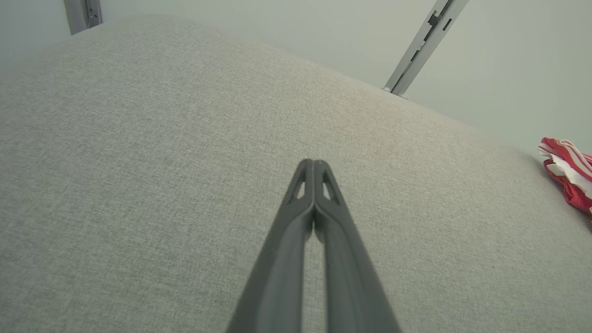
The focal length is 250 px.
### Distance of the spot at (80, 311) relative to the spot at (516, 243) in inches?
~15.7 in

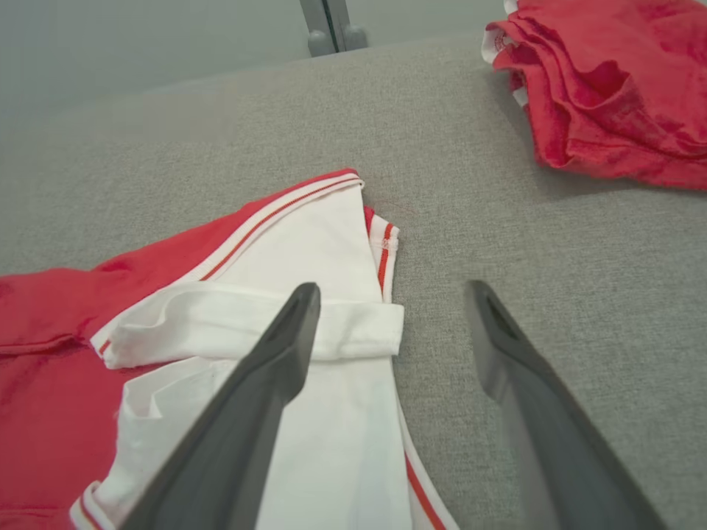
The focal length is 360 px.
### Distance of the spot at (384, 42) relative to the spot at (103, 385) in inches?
~27.5 in

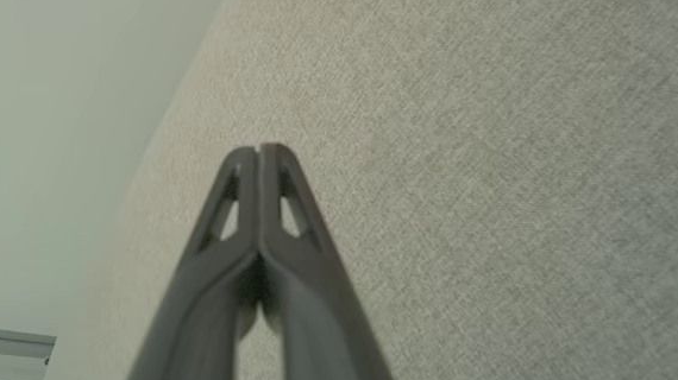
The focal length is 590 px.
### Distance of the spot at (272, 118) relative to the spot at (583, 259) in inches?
~7.0 in

